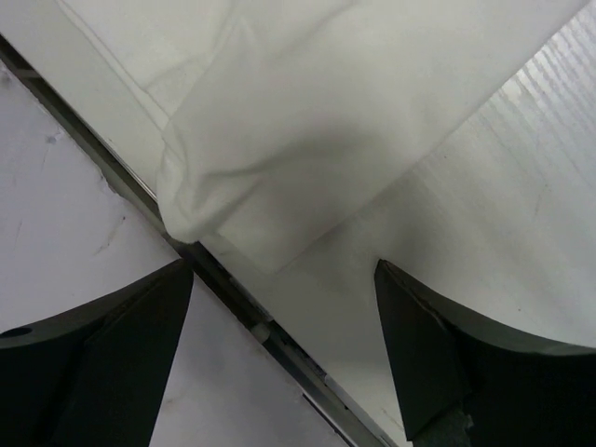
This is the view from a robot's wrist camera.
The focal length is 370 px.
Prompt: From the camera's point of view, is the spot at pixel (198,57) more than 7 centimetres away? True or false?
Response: true

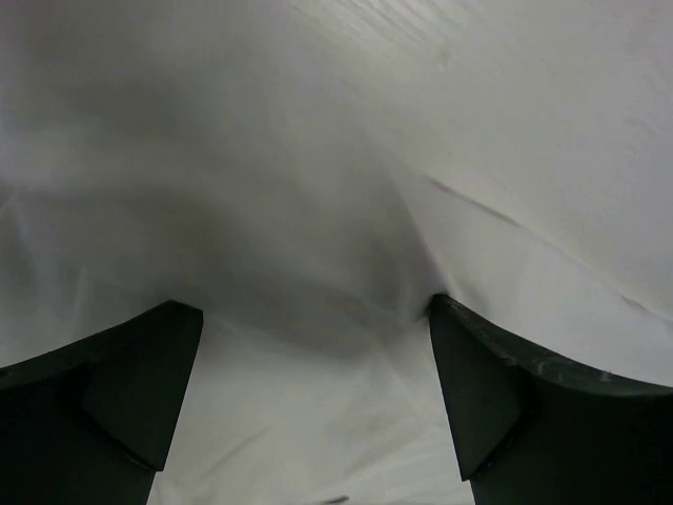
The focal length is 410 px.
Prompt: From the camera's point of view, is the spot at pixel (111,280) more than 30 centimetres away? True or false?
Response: false

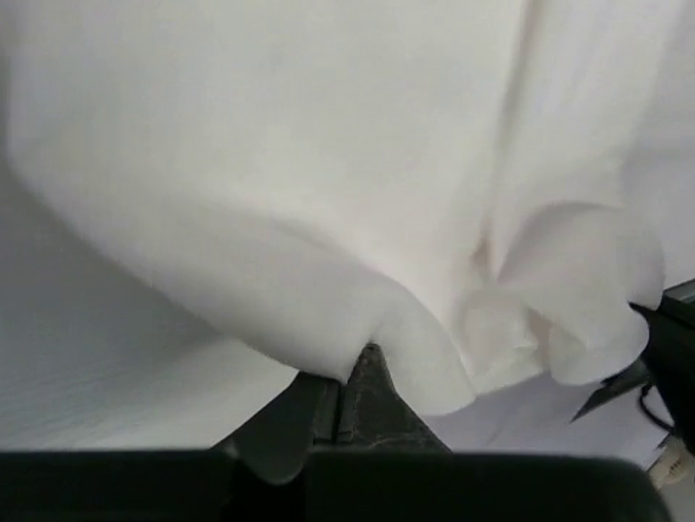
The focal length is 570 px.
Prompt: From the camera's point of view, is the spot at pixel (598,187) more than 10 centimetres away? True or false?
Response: true

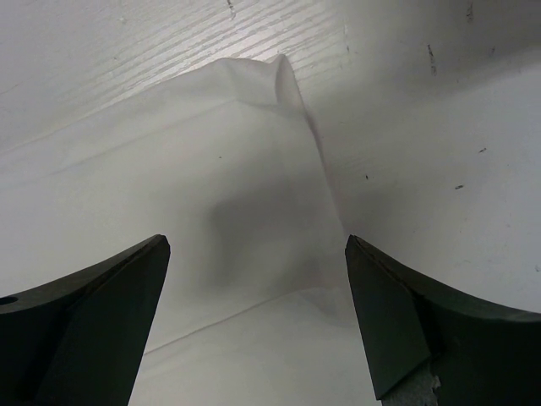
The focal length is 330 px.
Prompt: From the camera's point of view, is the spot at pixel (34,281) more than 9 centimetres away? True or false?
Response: true

